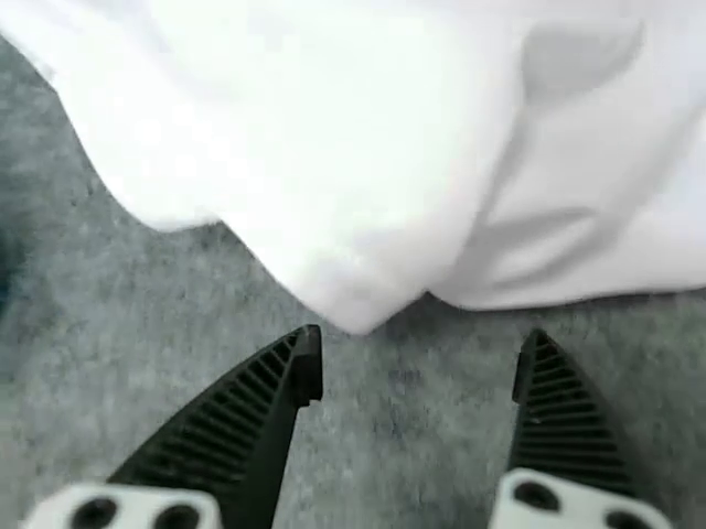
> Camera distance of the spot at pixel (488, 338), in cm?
15.5 centimeters
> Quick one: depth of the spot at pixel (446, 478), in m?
0.154 meters
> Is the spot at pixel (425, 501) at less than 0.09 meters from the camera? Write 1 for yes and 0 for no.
0
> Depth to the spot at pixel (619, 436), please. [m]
0.089 meters
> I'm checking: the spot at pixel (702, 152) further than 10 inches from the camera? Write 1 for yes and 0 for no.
0
